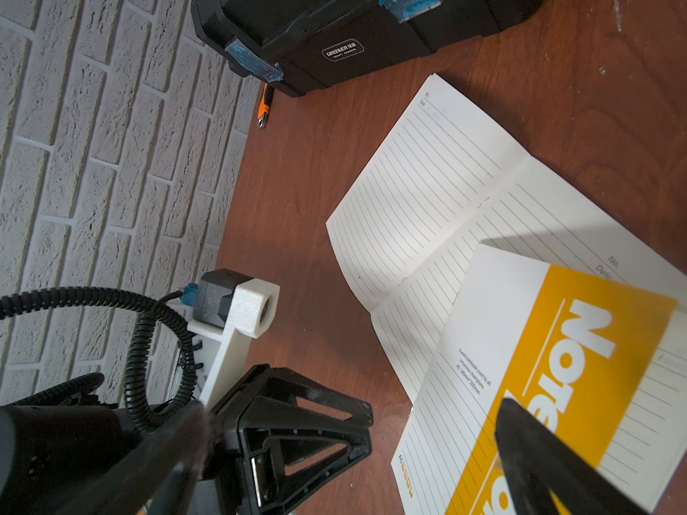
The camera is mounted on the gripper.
Input: Between the point at (x=495, y=163) and the point at (x=32, y=25), which is at greater depth? Use a full sentence.
Output: Ranking the point at (x=495, y=163) and the point at (x=32, y=25) by depth, the farther comes out as the point at (x=32, y=25).
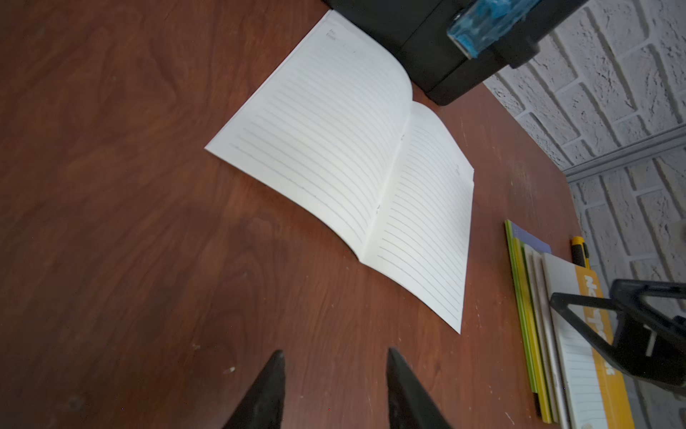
Input: Between the point at (x=496, y=308) and the point at (x=169, y=392), which is at greater depth? Use a full sentence.
Output: Ranking the point at (x=496, y=308) and the point at (x=169, y=392) by depth, the farther comes out as the point at (x=496, y=308).
